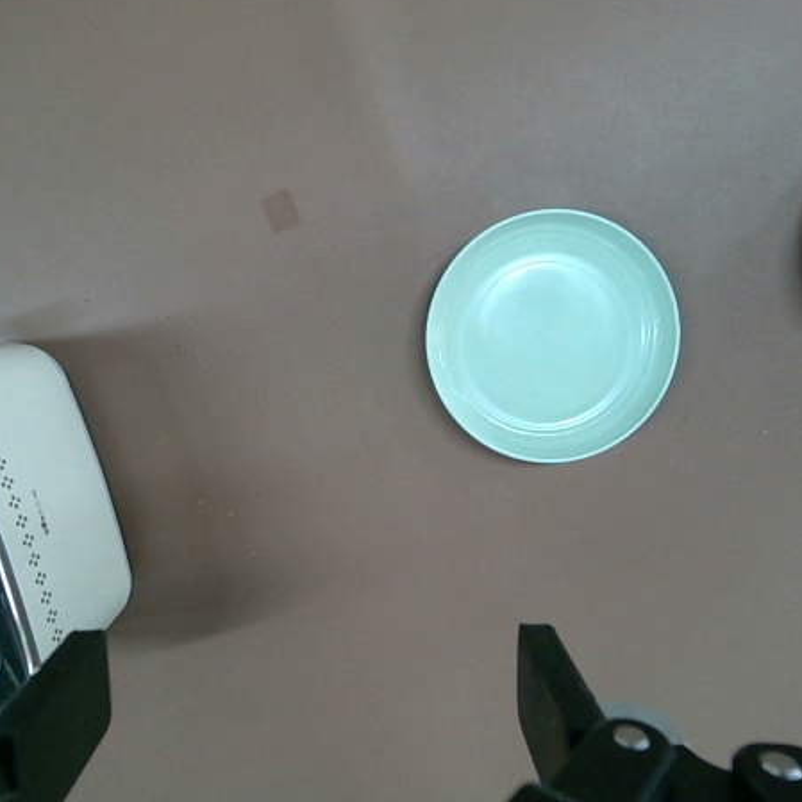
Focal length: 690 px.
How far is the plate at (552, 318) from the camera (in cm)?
54.8
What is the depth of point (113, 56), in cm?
55.2
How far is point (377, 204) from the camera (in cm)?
55.8
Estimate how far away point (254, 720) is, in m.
0.606
